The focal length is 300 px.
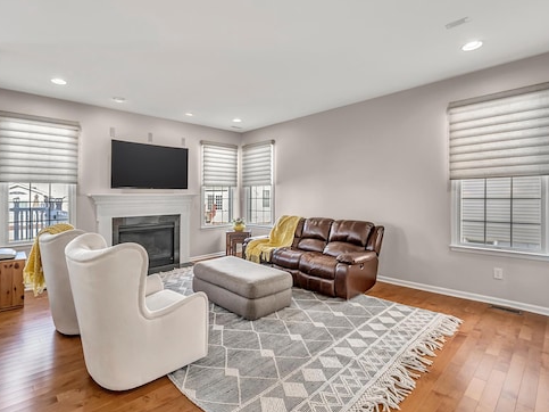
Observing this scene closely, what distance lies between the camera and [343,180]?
16.6 feet

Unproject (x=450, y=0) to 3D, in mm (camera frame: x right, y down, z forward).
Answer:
(1318, -1546, 2368)

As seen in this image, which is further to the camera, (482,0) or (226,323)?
(226,323)

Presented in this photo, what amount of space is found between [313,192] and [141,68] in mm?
3329

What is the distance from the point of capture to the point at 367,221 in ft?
15.6

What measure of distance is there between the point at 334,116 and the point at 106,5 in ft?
12.2

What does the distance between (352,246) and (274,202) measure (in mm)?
2166

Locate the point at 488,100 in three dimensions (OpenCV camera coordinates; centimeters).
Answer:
(244, -121, 365)

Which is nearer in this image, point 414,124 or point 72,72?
point 72,72

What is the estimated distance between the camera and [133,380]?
6.35ft

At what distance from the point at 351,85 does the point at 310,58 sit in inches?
42.1

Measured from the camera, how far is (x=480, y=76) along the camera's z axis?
147 inches

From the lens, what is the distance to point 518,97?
3485mm

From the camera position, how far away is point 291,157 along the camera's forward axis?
229 inches

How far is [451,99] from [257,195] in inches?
153

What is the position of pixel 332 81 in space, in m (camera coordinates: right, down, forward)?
(0.73, -1.60, 3.95)

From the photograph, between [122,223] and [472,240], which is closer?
[472,240]

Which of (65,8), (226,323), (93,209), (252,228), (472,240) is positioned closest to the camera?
(65,8)

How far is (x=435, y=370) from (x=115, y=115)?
17.4ft

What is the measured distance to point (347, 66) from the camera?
3.52 m

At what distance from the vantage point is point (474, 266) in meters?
3.82

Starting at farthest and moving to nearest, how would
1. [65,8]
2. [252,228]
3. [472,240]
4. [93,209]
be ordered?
[252,228] > [93,209] > [472,240] > [65,8]

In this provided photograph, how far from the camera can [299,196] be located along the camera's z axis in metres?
5.71
